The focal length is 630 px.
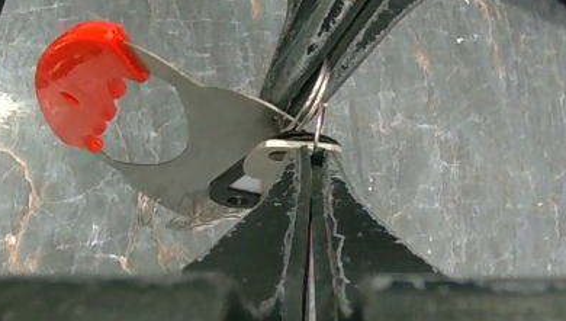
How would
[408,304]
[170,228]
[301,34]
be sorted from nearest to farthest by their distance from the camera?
[408,304] → [301,34] → [170,228]

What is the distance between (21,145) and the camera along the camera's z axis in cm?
38.1

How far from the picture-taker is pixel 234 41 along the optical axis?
46.0 cm

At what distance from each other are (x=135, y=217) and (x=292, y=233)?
329mm

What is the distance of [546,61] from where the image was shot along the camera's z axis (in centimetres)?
64.3

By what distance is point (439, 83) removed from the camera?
55.8 cm

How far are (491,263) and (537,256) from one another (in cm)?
6.4

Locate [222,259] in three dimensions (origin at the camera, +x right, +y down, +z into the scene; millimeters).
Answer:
(-8, 13, 85)

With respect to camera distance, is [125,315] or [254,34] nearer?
[125,315]

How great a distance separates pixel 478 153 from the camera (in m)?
0.57

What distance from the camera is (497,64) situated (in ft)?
1.98

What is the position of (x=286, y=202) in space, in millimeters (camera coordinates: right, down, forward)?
(1, 7, 109)

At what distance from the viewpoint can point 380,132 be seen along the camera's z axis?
517 mm

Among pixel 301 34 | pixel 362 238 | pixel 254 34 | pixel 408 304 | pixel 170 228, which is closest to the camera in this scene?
pixel 408 304

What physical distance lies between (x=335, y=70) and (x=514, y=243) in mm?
479

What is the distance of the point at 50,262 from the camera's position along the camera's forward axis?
38.2 cm

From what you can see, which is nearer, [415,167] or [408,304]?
[408,304]

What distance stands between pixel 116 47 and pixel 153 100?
259mm

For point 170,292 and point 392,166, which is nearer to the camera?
point 170,292

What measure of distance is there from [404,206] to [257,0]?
20.5 centimetres

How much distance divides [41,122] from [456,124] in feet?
1.15

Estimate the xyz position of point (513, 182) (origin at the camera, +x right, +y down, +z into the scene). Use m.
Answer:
(0.219, 0.020, 0.590)

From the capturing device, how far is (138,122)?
0.42m
